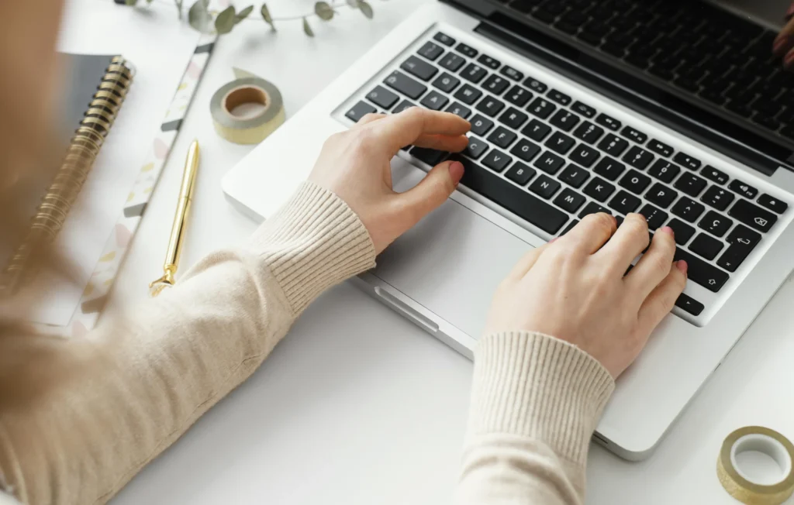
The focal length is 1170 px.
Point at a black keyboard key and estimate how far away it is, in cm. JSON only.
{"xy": [512, 197], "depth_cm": 76.7}
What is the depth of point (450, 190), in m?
0.765
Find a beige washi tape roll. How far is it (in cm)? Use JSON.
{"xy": [246, 96], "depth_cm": 84.4}
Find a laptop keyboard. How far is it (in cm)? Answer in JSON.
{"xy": [573, 159], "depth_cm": 78.5}
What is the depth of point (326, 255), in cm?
73.1
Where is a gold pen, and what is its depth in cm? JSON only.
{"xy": [177, 223], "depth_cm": 78.2}
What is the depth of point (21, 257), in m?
0.475
